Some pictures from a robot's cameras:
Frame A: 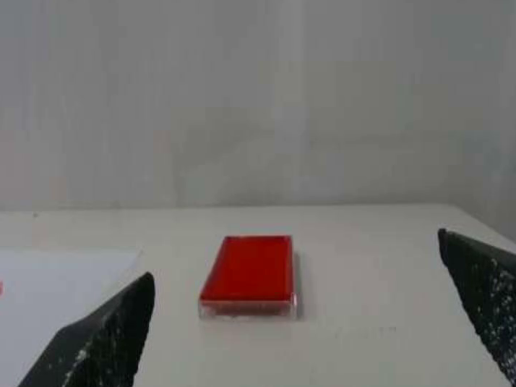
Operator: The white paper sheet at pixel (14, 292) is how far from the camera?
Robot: 358 millimeters
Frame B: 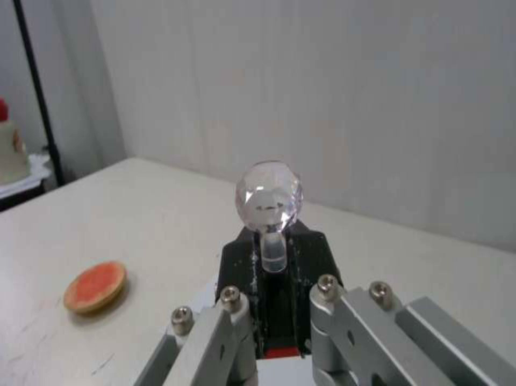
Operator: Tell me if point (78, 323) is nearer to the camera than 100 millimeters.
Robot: no
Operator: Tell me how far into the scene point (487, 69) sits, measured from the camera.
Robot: 241 millimeters
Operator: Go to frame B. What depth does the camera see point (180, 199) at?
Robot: 477 millimeters
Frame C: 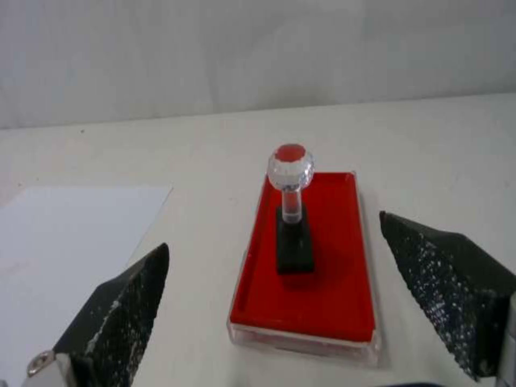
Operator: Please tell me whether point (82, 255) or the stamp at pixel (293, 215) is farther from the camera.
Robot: point (82, 255)
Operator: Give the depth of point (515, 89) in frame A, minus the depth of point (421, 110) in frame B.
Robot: 240 millimeters
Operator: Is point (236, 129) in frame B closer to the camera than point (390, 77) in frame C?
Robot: no
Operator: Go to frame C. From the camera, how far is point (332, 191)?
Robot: 233 millimeters
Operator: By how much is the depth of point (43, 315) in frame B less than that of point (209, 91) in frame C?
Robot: 99 millimeters
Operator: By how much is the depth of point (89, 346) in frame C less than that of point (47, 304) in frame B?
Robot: 240 millimeters
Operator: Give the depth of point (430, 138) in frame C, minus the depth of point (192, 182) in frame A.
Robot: -282 millimeters
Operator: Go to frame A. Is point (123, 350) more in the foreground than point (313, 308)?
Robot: yes
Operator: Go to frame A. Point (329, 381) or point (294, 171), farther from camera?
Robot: point (294, 171)
